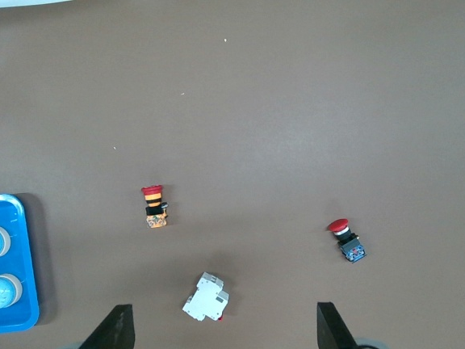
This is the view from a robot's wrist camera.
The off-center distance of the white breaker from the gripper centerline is 60 mm to the left.
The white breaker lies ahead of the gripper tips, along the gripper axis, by 400 mm.
